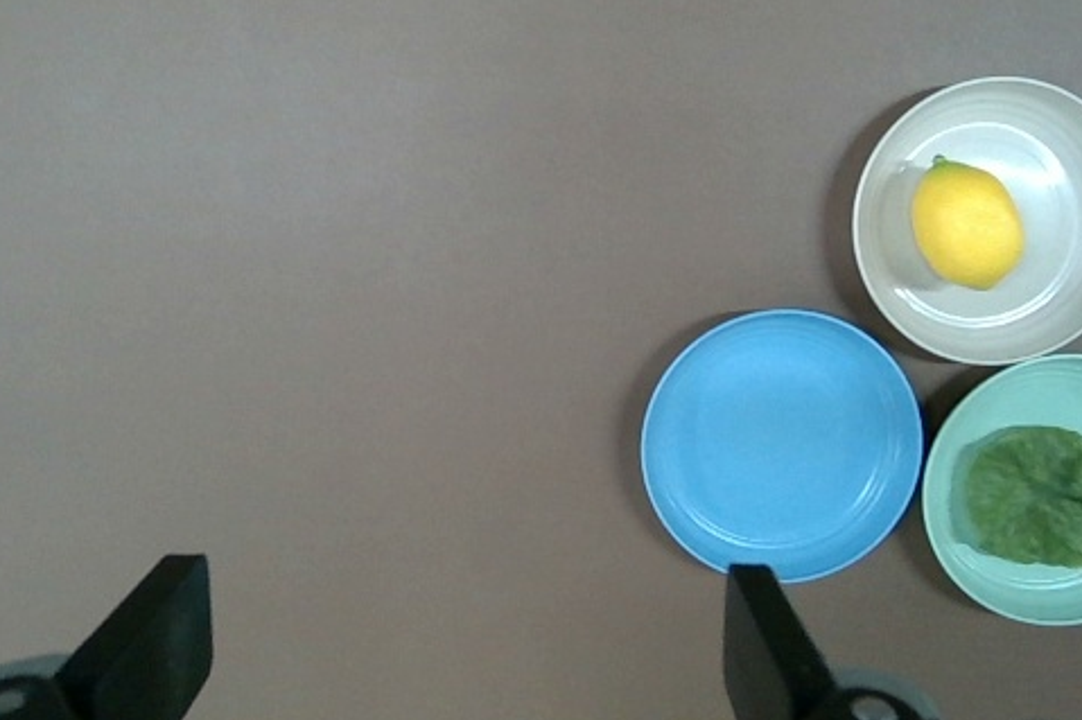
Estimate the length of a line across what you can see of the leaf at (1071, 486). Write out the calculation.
Actual span: about 9.7 cm
Edges: (1071, 432), (1071, 565)
Apparent span = 565 - 432 = 133 px
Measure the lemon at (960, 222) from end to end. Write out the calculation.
Actual span: about 7.5 cm
Edges: (914, 199), (1023, 253)
Apparent span = sqrt((1023 - 914)^2 + (253 - 199)^2) = 122 px
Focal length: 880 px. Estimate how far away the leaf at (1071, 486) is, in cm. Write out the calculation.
Distance = focal length * actual span / apparent span = 880 * 9.7 / 133 = 64.2 cm
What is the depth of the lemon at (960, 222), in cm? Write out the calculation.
Distance = focal length * actual span / apparent span = 880 * 7.5 / 122 = 54.1 cm
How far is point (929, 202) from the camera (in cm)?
57.5
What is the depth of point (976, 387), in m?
0.604
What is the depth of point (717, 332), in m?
0.610
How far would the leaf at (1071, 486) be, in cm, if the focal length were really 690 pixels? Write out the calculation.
Distance = focal length * actual span / apparent span = 690 * 9.7 / 133 = 50.3 cm
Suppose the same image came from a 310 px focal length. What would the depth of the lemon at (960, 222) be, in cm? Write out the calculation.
Distance = focal length * actual span / apparent span = 310 * 7.5 / 122 = 19.1 cm
